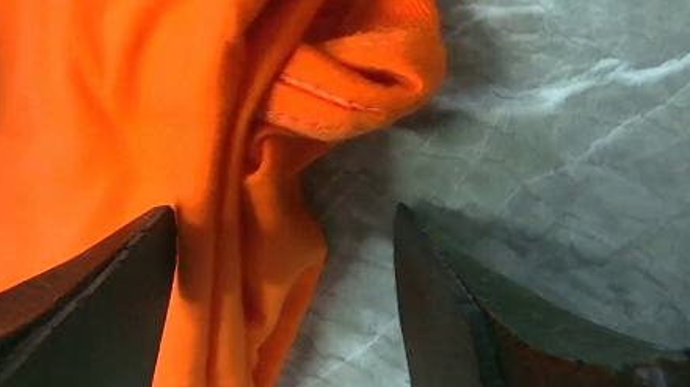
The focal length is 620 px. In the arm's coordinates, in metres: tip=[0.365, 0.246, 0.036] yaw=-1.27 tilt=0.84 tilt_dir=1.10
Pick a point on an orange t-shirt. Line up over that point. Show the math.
Orange t-shirt: pixel (55, 41)
Going straight down, the gripper lands at: (282, 222)
Offset right in the picture ~ -0.069 m
Offset up in the picture ~ 0.039 m
Picture right, in the arm's axes = (cos(yaw), sin(yaw)) = (cos(-1.27), sin(-1.27)) = (0.296, -0.955)
Picture up, in the arm's axes = (-sin(yaw), cos(yaw)) = (0.955, 0.296)
Move = offset right * picture right + offset up * picture up = -0.069 * (0.296, -0.955) + 0.039 * (0.955, 0.296) = (0.017, 0.077) m
New position = tip + move = (0.365, 0.246) + (0.017, 0.077) = (0.382, 0.323) m
Distance to move = sqrt(0.017**2 + 0.077**2) = 0.079 m
Lined up before moving (within 0.02 m)? 0.079 >= 0.02, so no
